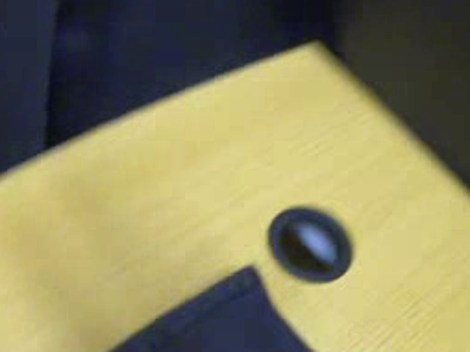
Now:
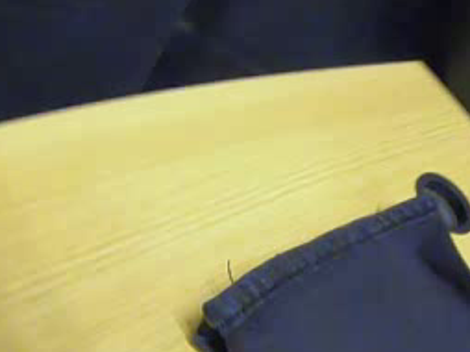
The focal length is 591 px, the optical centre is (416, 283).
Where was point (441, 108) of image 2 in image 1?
[336, 101]
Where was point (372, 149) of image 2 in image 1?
[223, 187]
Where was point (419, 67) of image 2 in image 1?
[313, 51]
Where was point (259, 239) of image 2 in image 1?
[67, 348]
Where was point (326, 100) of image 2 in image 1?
[167, 137]
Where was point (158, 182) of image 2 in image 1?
out of view
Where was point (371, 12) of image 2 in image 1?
out of view
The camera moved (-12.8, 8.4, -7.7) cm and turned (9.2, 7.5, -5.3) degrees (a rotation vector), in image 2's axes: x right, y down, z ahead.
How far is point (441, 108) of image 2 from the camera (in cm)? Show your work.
In image 1: (336, 101)
Lens distortion: too large to triangulate
Depth by eye ≈ 51.8 cm
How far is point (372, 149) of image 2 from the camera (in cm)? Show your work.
In image 1: (223, 187)
Lens distortion: too large to triangulate
Depth by eye ≈ 41.2 cm
